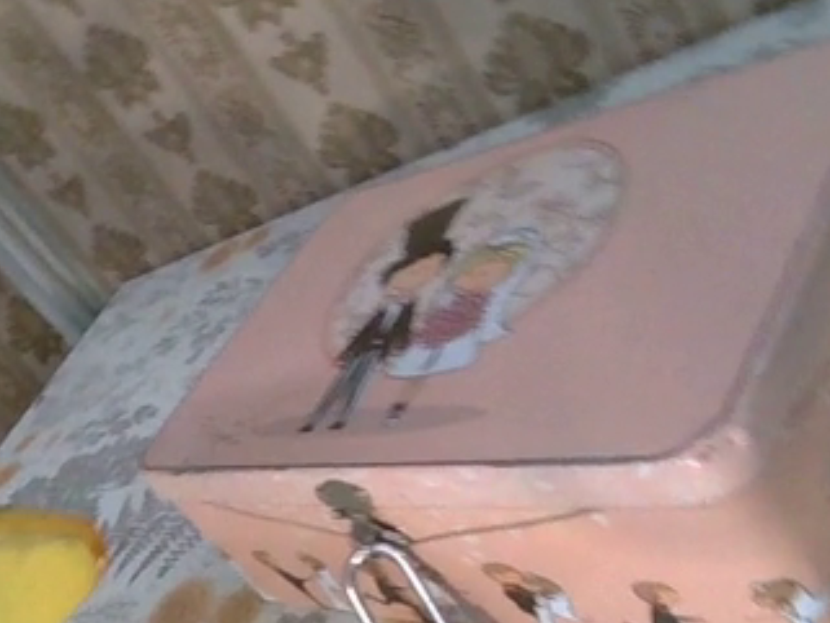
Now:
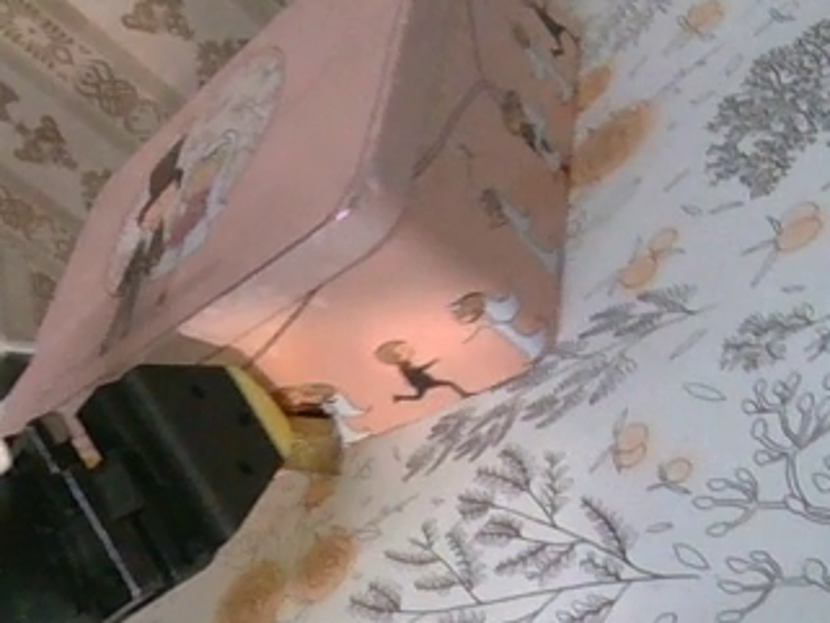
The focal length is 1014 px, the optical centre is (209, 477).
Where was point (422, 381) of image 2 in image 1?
moved
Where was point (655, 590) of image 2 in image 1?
out of view
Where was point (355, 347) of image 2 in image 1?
moved
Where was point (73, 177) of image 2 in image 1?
[320, 103]
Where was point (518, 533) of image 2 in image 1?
out of view
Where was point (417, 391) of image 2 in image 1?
moved
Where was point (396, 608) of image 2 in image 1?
out of view
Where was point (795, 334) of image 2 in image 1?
out of view
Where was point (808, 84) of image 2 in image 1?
out of view
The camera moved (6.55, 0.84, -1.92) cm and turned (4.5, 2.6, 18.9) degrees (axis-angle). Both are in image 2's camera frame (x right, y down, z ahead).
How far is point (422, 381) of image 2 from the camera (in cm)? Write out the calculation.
Same point in image 1: it moved, so can't triangulate
Depth: about 33.4 cm
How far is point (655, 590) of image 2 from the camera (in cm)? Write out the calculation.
Same point in image 1: out of view, so can't triangulate
Depth: about 24.2 cm
